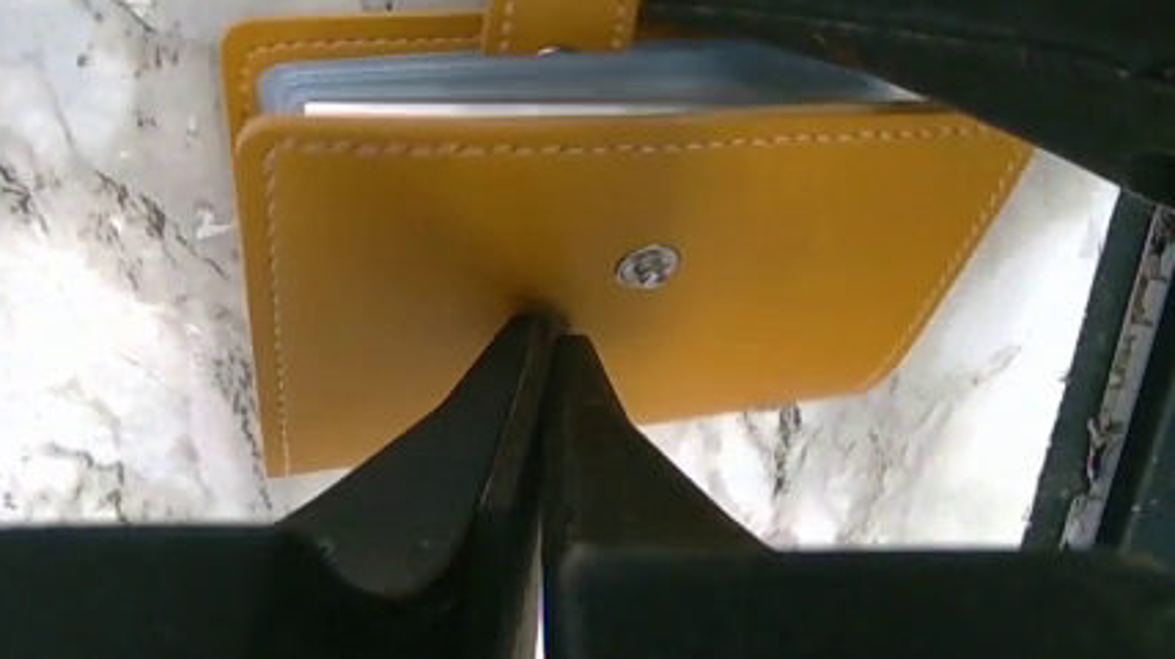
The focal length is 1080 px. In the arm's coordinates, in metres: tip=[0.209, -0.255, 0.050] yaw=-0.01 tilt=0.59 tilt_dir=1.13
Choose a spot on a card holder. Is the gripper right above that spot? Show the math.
Card holder: pixel (750, 256)
Spot straight below the gripper: (493, 267)
Error right in the image: about 0.030 m
Error up in the image: about 0.013 m
Image right, in the arm's axes = (cos(yaw), sin(yaw)) = (cos(-0.01), sin(-0.01)) = (1.000, -0.010)
Image up, in the arm's axes = (-sin(yaw), cos(yaw)) = (0.010, 1.000)
Move = error right * image right + error up * image up = 0.030 * (1.000, -0.010) + 0.013 * (0.010, 1.000) = (0.030, 0.013) m
Goal = tip + move = (0.209, -0.255) + (0.030, 0.013) = (0.239, -0.242) m
Distance to move = sqrt(0.030^2 + 0.013^2) = 0.033 m
Lined up (within 0.02 m)? 0.033 >= 0.02, so no
